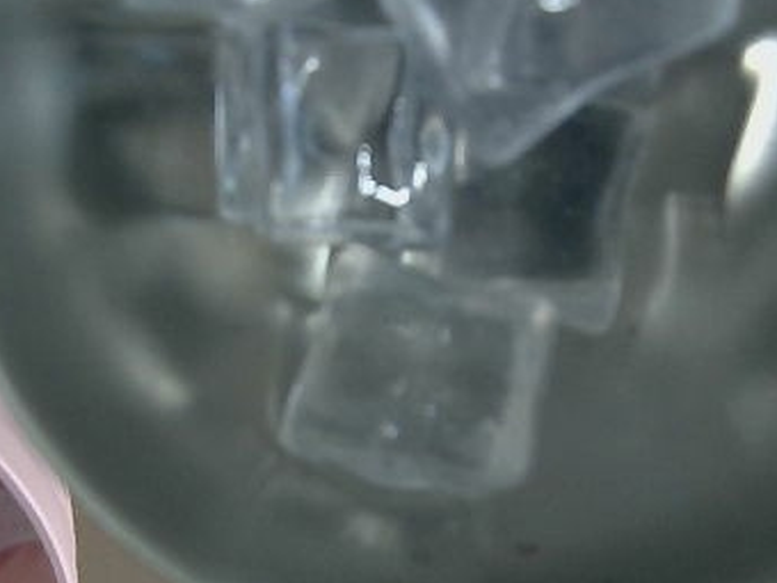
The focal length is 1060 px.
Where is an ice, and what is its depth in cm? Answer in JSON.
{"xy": [417, 385], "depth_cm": 13.3}
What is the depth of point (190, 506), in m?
0.127
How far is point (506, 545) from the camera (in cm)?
11.8
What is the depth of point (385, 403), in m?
0.132
